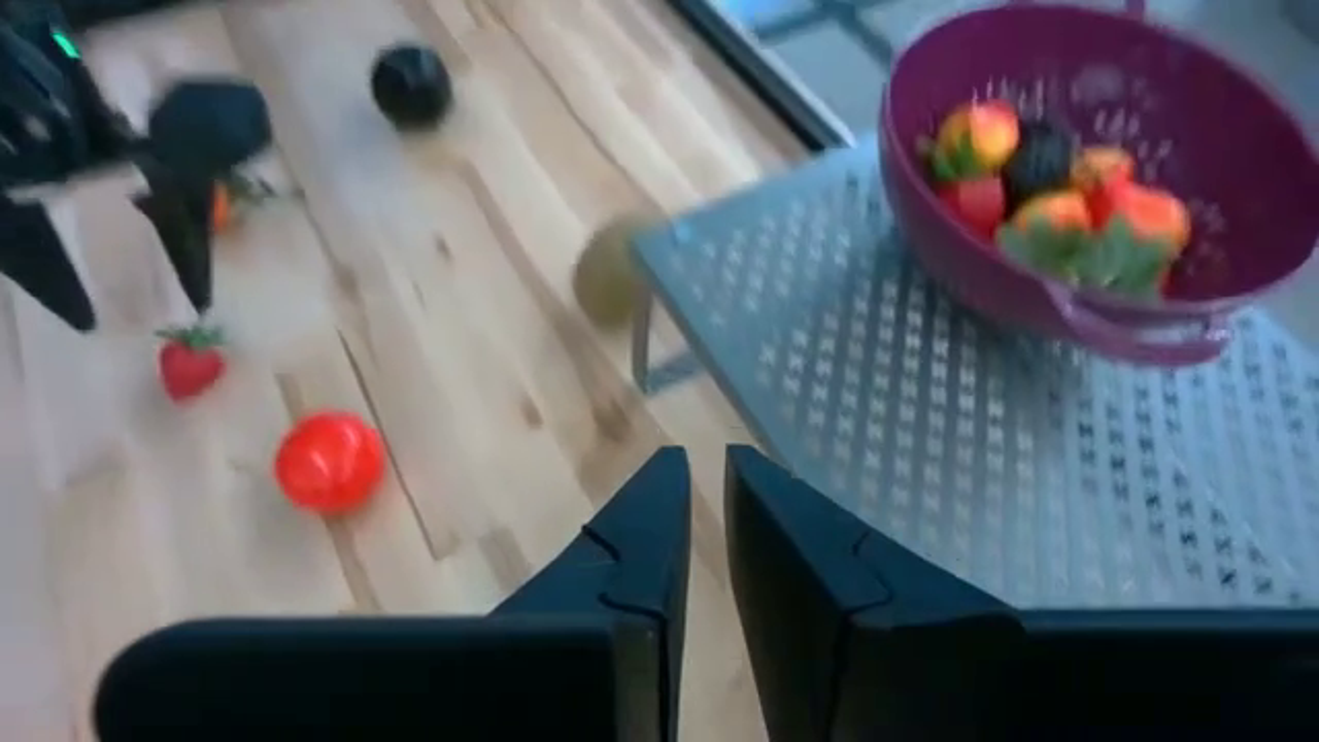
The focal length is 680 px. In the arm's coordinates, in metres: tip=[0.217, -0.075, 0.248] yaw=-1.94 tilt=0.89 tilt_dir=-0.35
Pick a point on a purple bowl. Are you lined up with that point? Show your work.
Purple bowl: at (1093, 69)
Going straight down, the gripper lands at: (689, 670)
Error right in the image ≈ 0.170 m
Error up in the image ≈ 0.208 m
Image right, in the arm's axes = (cos(yaw), sin(yaw)) = (cos(-1.94), sin(-1.94)) = (-0.361, -0.933)
Image up, in the arm's axes = (-sin(yaw), cos(yaw)) = (0.933, -0.361)
Move = error right · image right + error up · image up = 0.170 · (-0.361, -0.933) + 0.208 · (0.933, -0.361) = (0.133, -0.234) m
New position = tip + move = (0.217, -0.075) + (0.133, -0.234) = (0.350, -0.309) m
Length of the move = √(0.133² + (-0.234)²) = 0.269 m
Lined up (within 0.02 m)? 0.269 ≥ 0.02, so no
